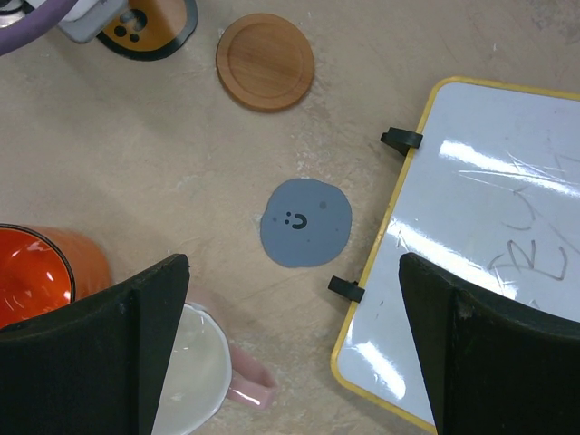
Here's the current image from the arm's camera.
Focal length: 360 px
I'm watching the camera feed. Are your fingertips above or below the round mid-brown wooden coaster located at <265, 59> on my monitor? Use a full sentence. The fingertips appear below the round mid-brown wooden coaster located at <265, 59> in the picture.
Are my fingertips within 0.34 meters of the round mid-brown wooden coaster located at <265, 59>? yes
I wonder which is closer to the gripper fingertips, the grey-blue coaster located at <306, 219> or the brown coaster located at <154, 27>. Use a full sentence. The hand is nearer to either the grey-blue coaster located at <306, 219> or the brown coaster located at <154, 27>, and that one is the grey-blue coaster.
